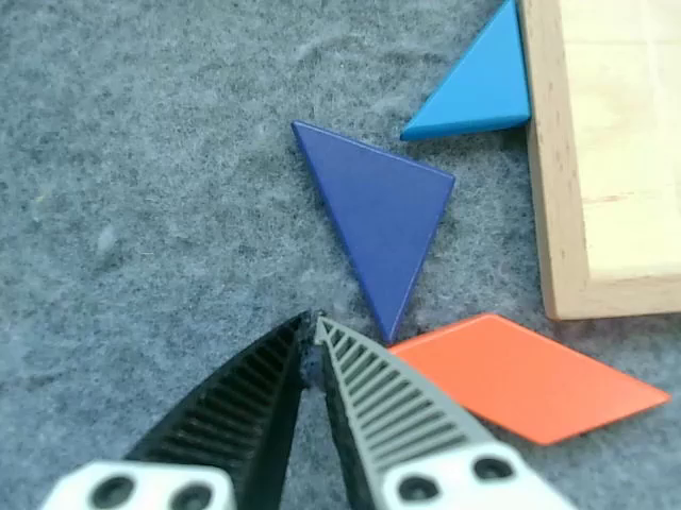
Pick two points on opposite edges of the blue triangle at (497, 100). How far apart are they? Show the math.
Actual size ≈ 2.3 cm
Edge pixels: (455, 67), (523, 121)
Size in pixels = √((523 - 455)² + (121 - 67)²) = 87 px
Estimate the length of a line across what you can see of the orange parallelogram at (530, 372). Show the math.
Actual size ≈ 2.4 cm
Edge pixels: (505, 427), (547, 337)
Size in pixels = √((547 - 505)² + (427 - 337)²) = 99 px
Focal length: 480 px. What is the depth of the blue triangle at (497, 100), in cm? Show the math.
Depth = focal length × actual size / size in pixels = 480 × 2.3 / 87 = 12.7 cm
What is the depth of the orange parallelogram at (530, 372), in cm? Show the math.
Depth = focal length × actual size / size in pixels = 480 × 2.4 / 99 = 11.6 cm
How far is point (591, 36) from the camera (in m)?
0.126
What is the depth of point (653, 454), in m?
0.125
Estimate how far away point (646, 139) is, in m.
0.128
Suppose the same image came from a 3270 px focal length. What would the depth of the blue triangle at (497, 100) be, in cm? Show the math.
Depth = focal length × actual size / size in pixels = 3270 × 2.3 / 87 = 86.4 cm
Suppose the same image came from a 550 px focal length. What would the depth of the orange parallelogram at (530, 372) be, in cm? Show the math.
Depth = focal length × actual size / size in pixels = 550 × 2.4 / 99 = 13.3 cm
